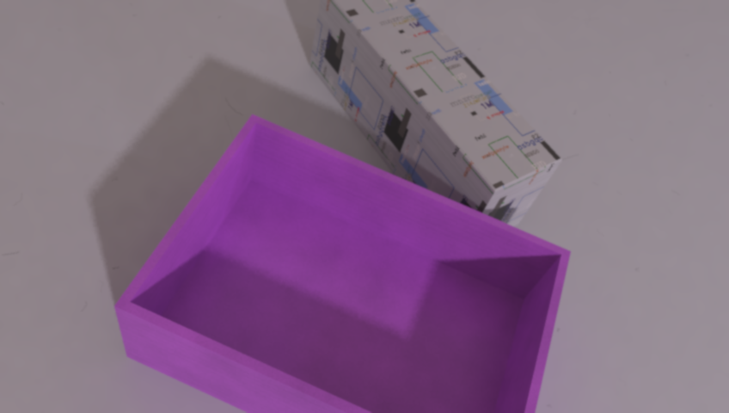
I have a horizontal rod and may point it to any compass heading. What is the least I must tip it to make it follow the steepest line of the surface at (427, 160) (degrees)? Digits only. 90
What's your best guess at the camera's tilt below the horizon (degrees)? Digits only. 53
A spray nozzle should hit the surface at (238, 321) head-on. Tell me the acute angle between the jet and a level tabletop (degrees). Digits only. 90
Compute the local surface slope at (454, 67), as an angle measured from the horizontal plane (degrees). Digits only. 0
